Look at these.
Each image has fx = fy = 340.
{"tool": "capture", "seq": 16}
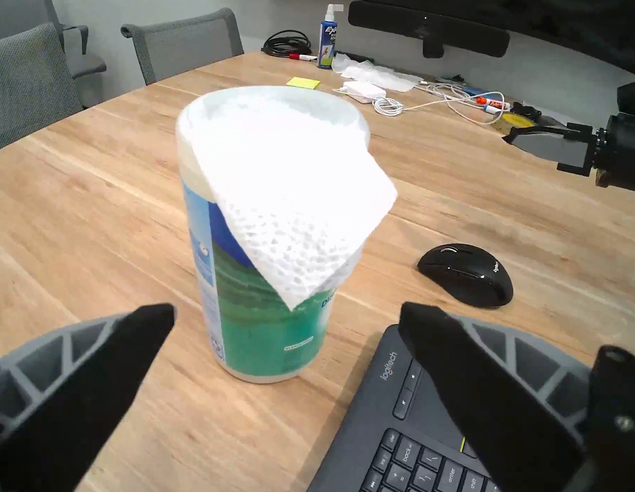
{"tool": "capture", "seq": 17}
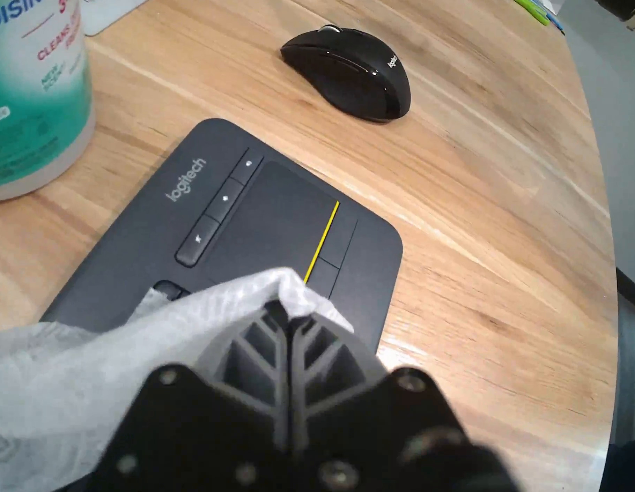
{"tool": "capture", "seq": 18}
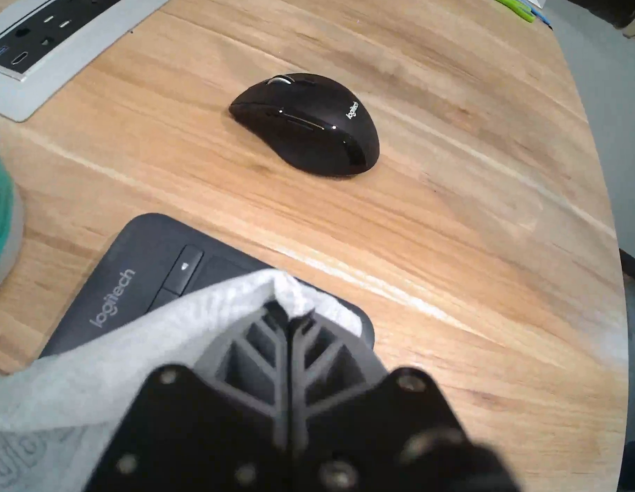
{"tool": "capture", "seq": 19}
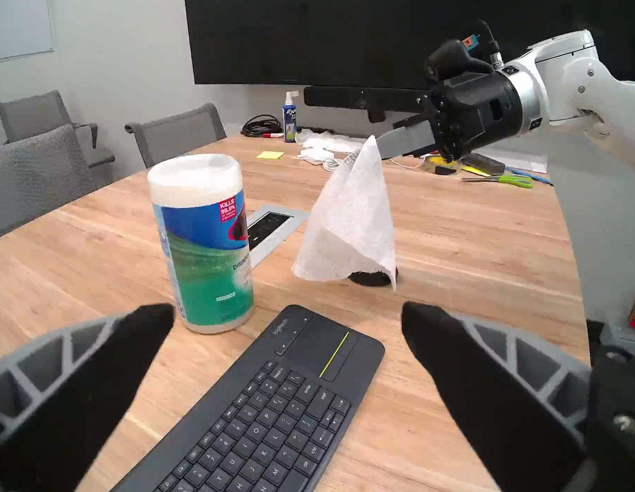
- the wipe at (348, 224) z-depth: 14 in
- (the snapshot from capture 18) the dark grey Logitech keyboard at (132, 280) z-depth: 6 in
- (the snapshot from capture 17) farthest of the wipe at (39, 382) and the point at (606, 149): the point at (606, 149)
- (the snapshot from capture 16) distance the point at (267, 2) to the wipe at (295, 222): 55 in
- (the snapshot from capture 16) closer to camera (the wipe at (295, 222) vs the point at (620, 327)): the wipe at (295, 222)
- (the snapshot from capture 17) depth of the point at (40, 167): 5 in
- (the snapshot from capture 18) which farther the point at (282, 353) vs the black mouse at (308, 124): the black mouse at (308, 124)
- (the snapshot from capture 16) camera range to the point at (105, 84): 73 in
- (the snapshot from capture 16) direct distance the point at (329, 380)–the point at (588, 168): 12 in
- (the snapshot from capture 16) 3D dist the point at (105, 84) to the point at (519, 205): 91 in
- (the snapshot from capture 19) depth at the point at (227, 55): 52 in
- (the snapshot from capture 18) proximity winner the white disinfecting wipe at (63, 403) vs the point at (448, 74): the white disinfecting wipe at (63, 403)
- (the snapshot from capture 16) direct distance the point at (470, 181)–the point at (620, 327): 12 in
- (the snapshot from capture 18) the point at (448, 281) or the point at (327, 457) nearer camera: the point at (327, 457)
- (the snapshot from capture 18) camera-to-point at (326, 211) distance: 9 in
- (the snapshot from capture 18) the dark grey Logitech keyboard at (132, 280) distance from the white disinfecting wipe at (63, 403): 2 in
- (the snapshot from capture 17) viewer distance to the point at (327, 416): 3 in
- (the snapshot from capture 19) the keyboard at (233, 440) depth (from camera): 12 in
